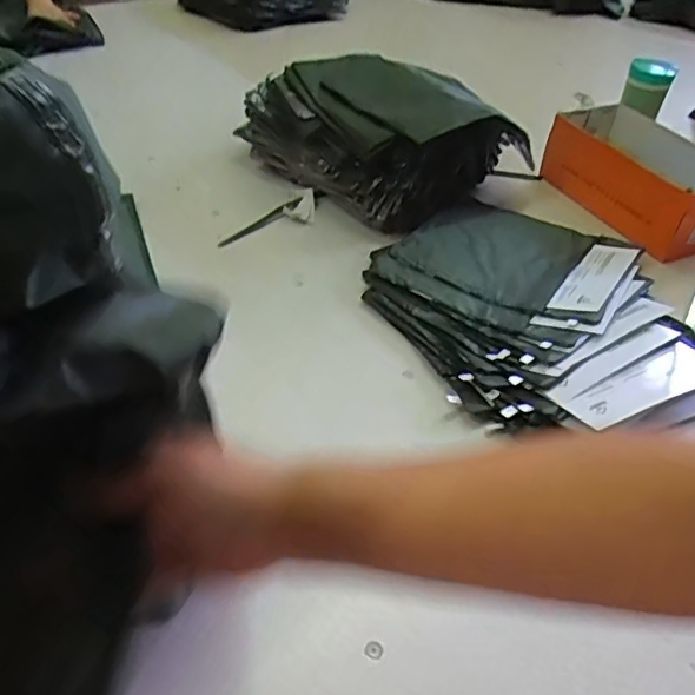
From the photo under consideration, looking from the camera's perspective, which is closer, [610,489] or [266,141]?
[610,489]

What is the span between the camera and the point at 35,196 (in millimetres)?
197

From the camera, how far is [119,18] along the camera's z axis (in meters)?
1.574

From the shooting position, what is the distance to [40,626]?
350mm

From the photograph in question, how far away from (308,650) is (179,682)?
0.102 metres

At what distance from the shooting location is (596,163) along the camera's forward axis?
3.548ft

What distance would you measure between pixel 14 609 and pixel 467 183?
90.3cm

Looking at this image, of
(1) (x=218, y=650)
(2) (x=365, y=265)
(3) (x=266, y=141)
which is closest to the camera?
(1) (x=218, y=650)

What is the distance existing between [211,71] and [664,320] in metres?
1.135

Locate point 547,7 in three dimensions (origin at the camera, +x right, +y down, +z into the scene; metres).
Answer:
(0.610, -1.038, 2.009)

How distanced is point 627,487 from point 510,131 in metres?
0.877

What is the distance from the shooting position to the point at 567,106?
1.640 m

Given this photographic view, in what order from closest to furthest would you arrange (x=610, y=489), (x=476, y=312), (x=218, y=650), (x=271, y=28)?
(x=610, y=489), (x=218, y=650), (x=476, y=312), (x=271, y=28)

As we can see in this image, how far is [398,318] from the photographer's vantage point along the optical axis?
85.3 cm

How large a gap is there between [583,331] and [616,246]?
28.3cm

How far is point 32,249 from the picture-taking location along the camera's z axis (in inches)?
8.29

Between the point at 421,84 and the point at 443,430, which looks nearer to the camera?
the point at 443,430

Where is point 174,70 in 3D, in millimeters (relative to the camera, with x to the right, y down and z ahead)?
(-398, -640, 1517)

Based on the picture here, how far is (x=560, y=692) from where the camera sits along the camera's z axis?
1.754ft

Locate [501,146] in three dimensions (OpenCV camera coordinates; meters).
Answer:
(0.261, -0.341, 1.117)

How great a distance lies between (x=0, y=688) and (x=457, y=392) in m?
0.530

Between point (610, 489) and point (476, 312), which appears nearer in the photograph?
point (610, 489)

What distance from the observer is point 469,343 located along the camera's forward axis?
0.818m
